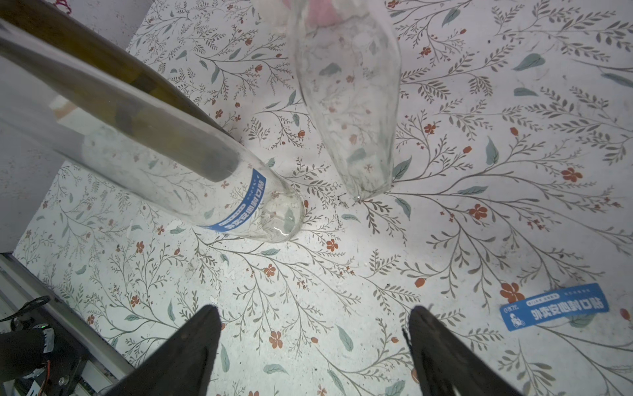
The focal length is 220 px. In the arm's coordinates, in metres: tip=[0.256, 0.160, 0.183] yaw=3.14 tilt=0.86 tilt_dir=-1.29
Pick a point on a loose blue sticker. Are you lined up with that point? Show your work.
Loose blue sticker: at (555, 307)
Going straight down, the gripper lands at: (363, 296)
Error right in the picture: about 0.172 m
Error up in the picture: about -0.005 m
Picture right, in the arm's axes = (cos(yaw), sin(yaw)) = (cos(3.14), sin(3.14)) = (-1.000, 0.002)
Picture up, in the arm's axes = (-sin(yaw), cos(yaw)) = (-0.002, -1.000)
Move = error right * picture right + error up * picture up = 0.172 * (-1.000, 0.002) + (-0.005) * (-0.002, -1.000) = (-0.172, 0.005) m
Target = tip + move = (0.256, 0.160) + (-0.172, 0.005) = (0.084, 0.165) m
Distance to move = sqrt((-0.172)^2 + 0.005^2) = 0.172 m
Lined up (within 0.02 m)? 0.172 >= 0.02, so no
